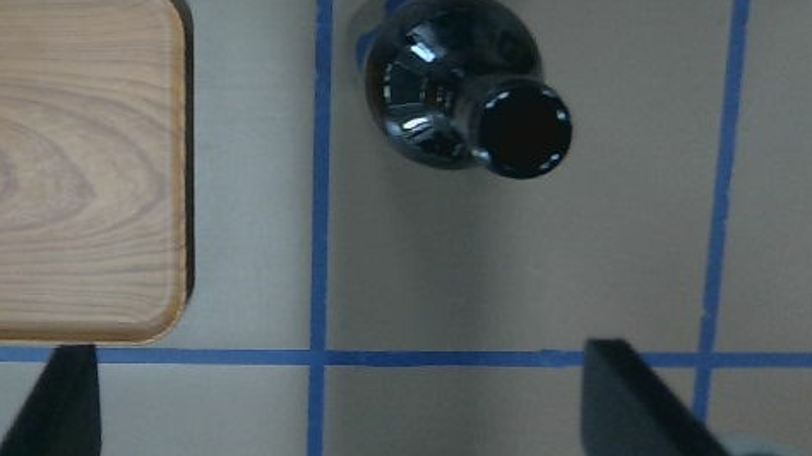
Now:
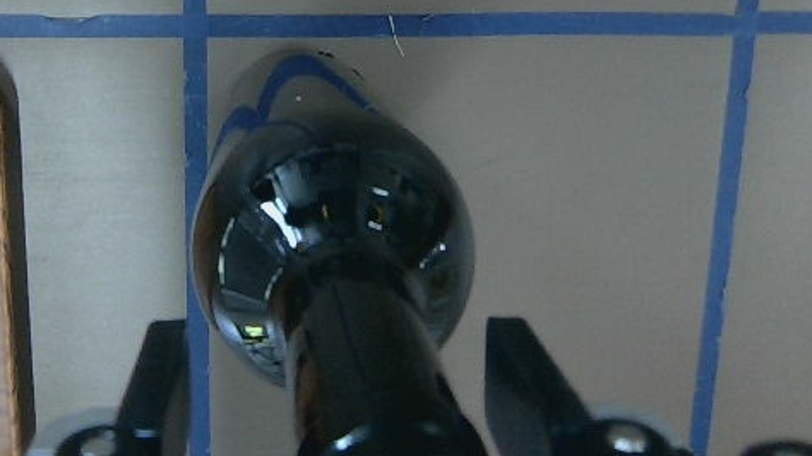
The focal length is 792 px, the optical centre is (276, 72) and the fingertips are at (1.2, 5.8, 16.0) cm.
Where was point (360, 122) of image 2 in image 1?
out of view
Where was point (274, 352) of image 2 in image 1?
[432, 131]
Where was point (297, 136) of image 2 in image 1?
[425, 9]
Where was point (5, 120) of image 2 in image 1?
[188, 39]
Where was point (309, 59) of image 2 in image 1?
out of view
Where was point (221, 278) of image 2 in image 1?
[388, 100]
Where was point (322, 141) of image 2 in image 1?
[446, 7]
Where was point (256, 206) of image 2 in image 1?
[406, 49]
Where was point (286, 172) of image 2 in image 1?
[423, 28]
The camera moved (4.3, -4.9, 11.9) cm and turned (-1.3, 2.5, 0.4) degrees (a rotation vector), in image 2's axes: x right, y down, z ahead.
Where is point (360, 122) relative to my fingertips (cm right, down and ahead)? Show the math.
Match in image 1: out of view, so can't triangulate
Estimated depth ≈ 20.9 cm
Right of the camera = (x − centre x) × depth ÷ focal length = (360 − 276) × 20.9 ÷ 792 = 2.2 cm
Down from the camera = (y − centre y) × depth ÷ focal length = (122 − 72) × 20.9 ÷ 792 = 1.3 cm
Offset = (right, down, depth) − fingertips = (2.2, 1.3, 20.9) − (1.2, 5.8, 16.0) = (1.0, -4.5, 4.9) cm
Would closing now pinch that exact spot? no
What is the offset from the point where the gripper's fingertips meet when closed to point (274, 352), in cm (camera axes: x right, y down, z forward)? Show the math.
Match in image 1: (432, 131)
Lens distortion: small
Without the rotation = (432, 131) rotated by (1.3, -2.5, -0.4) degrees = (397, 112)
Parallax in y = 112 − 352 = -240 px
Pixels from centre = 112 − 72 = 40 px
Depth = (focal length × move down − pixels from centre × move ahead) ÷ parallax = (792 × (-4.9) − 40 × 11.9) ÷ (-240) = (-3880.8 − 476) ÷ (-240) = -4356.8 ÷ (-240) = 18.2 cm
Right of the camera = (x − centre x) × depth ÷ focal length = (274 − 276) × 18.2 ÷ 792 = 0.0 cm
Down from the camera = (y − centre y) × depth ÷ focal length = (352 − 72) × 18.2 ÷ 792 = 6.4 cm
Offset = (right, down, depth) − fingertips = (0.0, 6.4, 18.2) − (1.2, 5.8, 16.0) = (-1.2, 0.6, 2.2) cm
Would closing now pinch that exact spot? no
